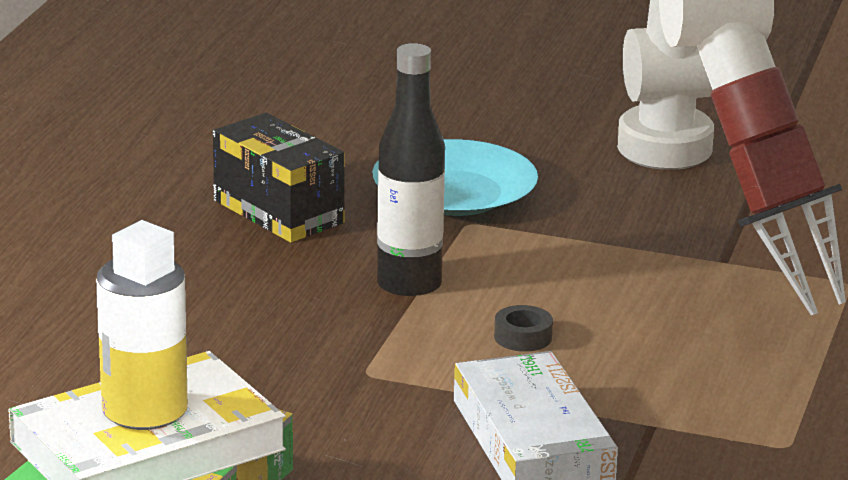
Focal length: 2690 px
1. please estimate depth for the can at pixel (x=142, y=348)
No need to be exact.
2.0 m.
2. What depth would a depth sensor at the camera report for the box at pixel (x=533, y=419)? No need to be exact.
2.2 m.
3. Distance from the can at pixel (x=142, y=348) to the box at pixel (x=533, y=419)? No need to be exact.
0.4 m.
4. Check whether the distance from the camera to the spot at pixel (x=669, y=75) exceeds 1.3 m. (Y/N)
Y.
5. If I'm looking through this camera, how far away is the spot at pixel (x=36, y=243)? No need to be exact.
2.5 m.
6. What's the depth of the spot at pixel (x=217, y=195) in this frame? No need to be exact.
2.6 m.
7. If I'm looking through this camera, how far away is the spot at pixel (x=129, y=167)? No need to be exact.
2.7 m.
